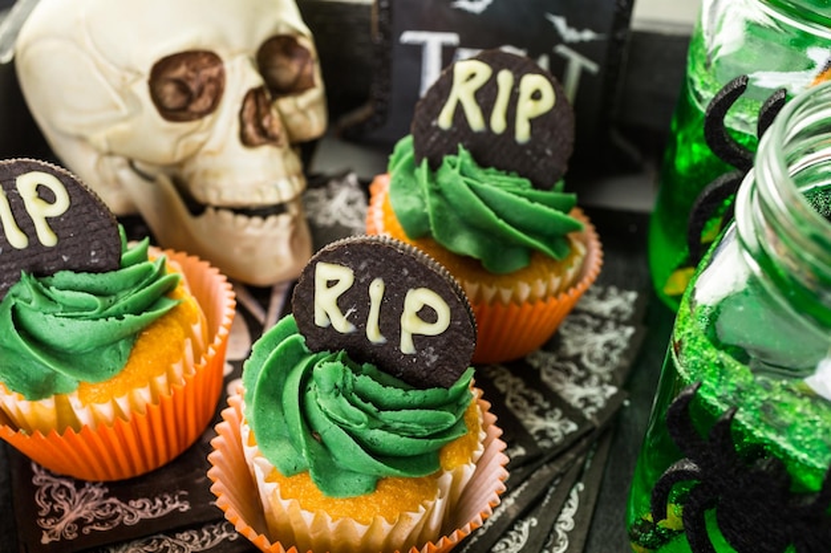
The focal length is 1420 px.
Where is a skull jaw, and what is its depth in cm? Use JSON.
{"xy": [226, 234], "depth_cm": 43.7}
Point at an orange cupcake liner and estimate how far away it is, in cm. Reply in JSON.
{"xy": [513, 316], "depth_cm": 41.6}
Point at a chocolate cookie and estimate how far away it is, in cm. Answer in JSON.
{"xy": [386, 309], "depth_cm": 35.1}
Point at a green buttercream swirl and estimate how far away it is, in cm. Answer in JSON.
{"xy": [344, 414], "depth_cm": 35.0}
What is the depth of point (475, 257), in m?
0.407
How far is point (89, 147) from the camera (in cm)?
42.6
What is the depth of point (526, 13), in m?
0.458
